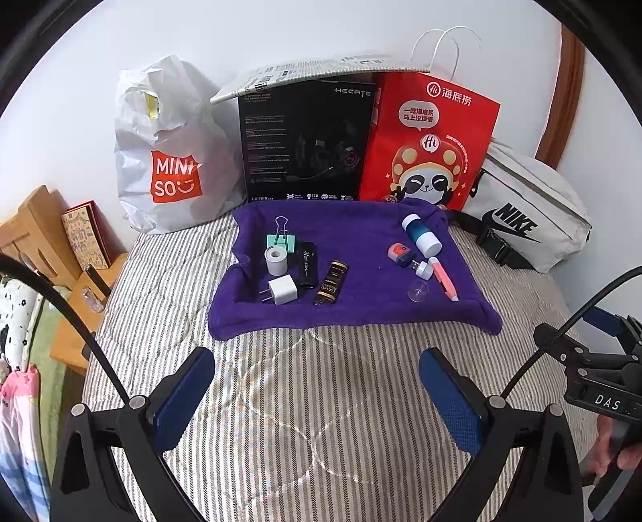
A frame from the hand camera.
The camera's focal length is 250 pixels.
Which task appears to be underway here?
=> Handling or sorting small items on a cloth
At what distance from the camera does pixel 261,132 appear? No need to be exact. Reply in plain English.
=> Roughly 334 millimeters.
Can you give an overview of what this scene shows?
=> Two black grippers with blue pads reach over a bed with a striped cover. Small items, including a white plug and a binder clip, lie on a purple cloth, with shopping bags, a black box and a white Nike bag behind it. A wooden bedside table and another bed are visible on the left.
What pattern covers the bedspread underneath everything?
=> Thin stripes with quilted curves
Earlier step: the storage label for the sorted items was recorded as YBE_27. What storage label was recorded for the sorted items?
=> YBE_27
